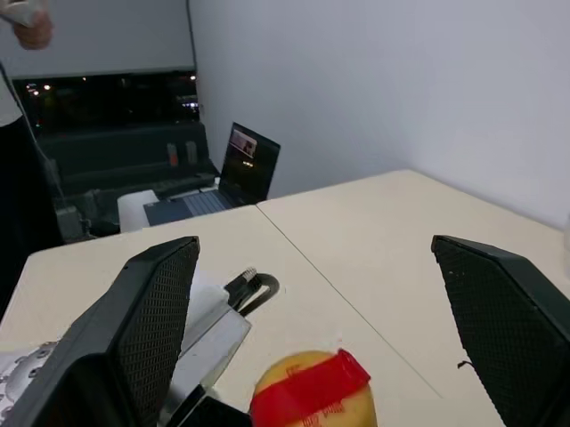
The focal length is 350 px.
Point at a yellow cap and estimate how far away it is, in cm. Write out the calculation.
Position in the image: (313, 392)
Opposite edges: (255, 387), (370, 387)
Span in pixels = 370 - 255 = 115 px
Actual span: about 4.2 cm
Distance = focal length * actual span / span in pixels = 350 * 4.2 / 115 = 12.8 cm
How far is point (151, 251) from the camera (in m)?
0.087
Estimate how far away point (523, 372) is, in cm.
6.6
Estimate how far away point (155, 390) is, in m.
0.071
